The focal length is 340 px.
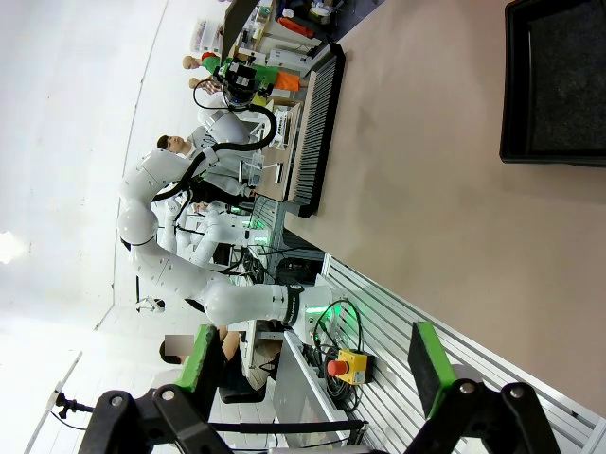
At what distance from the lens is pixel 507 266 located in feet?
0.993

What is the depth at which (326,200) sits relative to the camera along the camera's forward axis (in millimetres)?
825

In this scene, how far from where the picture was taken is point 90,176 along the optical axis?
4.503m

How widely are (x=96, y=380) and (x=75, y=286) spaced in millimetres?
2322

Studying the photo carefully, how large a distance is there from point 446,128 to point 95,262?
5701 mm

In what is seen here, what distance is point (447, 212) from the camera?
405mm

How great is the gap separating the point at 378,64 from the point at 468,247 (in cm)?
46.4

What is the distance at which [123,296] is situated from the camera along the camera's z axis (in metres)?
5.073

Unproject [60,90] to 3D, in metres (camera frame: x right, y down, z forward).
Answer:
(-3.807, -2.256, 3.973)

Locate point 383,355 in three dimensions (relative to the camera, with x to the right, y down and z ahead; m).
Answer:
(0.185, 0.284, 0.753)

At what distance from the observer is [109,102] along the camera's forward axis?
4.351m

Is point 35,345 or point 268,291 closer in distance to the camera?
point 268,291

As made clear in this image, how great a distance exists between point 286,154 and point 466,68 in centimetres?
165.4

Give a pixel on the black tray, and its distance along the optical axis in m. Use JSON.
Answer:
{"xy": [560, 81], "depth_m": 0.231}

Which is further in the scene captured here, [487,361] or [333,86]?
[333,86]

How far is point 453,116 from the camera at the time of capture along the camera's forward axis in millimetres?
409

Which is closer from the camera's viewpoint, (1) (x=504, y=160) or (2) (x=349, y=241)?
(1) (x=504, y=160)

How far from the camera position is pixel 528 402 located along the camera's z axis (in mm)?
80
